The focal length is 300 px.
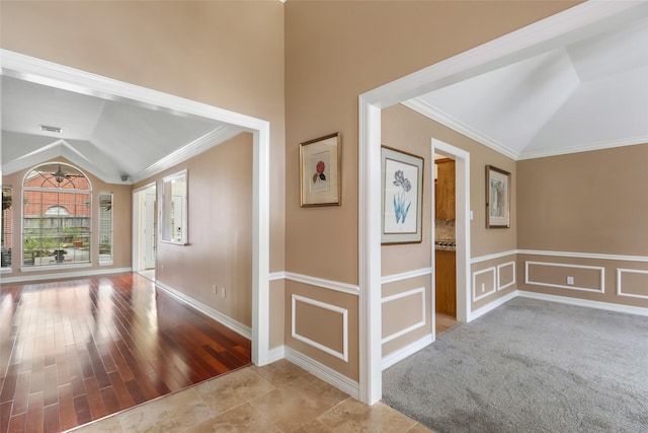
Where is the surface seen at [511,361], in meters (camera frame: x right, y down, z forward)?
(1.76, 1.35, 2.78)

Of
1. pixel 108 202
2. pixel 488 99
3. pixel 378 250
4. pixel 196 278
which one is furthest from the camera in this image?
pixel 108 202

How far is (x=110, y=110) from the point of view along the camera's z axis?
4398mm

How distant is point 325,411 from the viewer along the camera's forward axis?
6.72 feet

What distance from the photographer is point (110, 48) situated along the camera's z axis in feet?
6.33

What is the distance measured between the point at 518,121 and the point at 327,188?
3.40 meters

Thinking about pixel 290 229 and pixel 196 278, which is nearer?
pixel 290 229

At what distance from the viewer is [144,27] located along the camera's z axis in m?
2.07

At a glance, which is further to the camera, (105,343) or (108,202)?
(108,202)

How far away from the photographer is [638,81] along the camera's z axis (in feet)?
11.5

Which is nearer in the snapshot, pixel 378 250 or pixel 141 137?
pixel 378 250

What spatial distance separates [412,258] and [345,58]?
1926 mm

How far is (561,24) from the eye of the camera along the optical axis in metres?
1.33

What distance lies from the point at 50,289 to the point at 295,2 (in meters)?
6.81

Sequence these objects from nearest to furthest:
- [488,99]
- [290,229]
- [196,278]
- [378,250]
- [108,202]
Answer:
[378,250], [290,229], [488,99], [196,278], [108,202]

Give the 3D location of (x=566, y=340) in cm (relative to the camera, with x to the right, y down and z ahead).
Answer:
(268, 136, 328)

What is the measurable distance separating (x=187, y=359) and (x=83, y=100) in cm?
389

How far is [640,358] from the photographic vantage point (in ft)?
9.30

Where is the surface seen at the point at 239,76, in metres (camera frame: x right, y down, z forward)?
(-0.74, -1.22, 2.59)

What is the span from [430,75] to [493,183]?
3.35 meters

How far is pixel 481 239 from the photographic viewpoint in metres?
4.18

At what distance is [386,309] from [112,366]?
98.7 inches

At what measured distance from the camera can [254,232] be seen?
272cm
